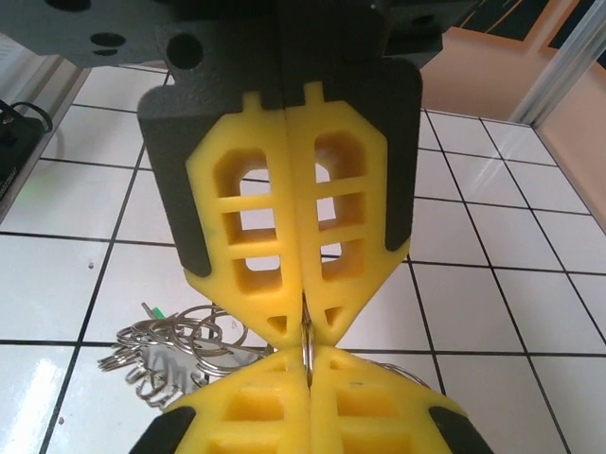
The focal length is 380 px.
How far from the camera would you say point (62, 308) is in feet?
0.992

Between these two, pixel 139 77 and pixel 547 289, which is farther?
pixel 139 77

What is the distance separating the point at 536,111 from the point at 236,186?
75.6 cm

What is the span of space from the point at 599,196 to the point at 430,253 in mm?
346

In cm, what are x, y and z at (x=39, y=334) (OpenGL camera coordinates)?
(-20.4, -8.0, -28.7)

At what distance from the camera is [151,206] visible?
1.256ft

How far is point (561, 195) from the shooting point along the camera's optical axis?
0.533 meters

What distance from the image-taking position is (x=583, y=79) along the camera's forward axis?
599 millimetres

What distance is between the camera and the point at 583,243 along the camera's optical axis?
0.477 meters

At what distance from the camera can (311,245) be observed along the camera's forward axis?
0.272 ft

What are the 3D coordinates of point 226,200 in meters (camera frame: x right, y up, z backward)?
(-0.016, 0.006, -0.077)

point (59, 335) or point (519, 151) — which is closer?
point (59, 335)

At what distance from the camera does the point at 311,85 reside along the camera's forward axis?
69mm

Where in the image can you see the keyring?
(185,345)

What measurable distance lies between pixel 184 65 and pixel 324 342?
0.229 feet

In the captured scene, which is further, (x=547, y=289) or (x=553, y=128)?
(x=553, y=128)

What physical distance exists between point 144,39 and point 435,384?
0.335 metres

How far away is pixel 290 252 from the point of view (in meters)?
0.083
